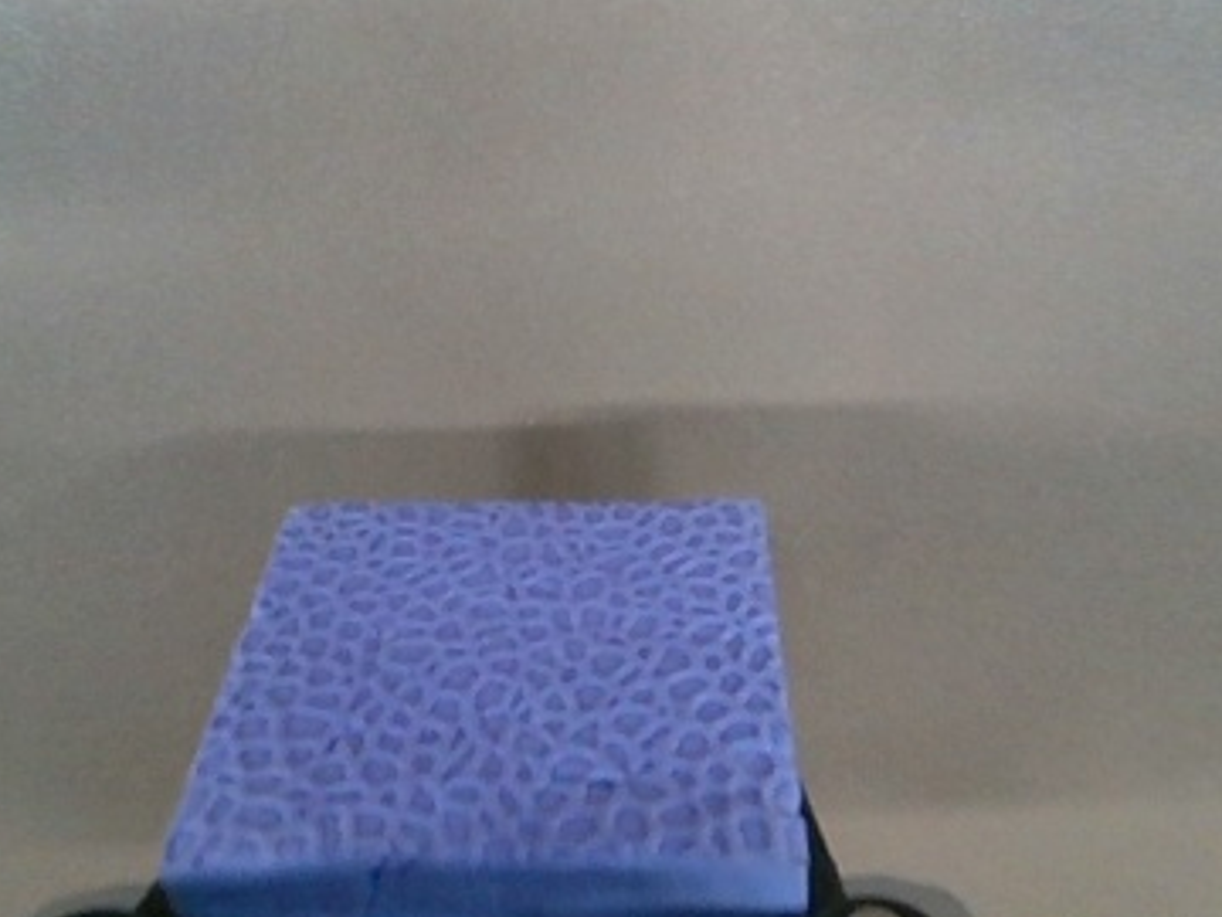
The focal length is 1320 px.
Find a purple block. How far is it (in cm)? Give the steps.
Position in the image: (487, 867)
Opposite edges: (181, 815), (799, 815)
Apparent size = 799 - 181 = 618 px
Physical size ≈ 5.7 cm
Distance = focal length × physical size / apparent size = 1320 × 5.7 / 618 = 12.2 cm
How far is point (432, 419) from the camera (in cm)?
21.2
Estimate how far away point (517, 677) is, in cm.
13.5
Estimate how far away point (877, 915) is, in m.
0.116
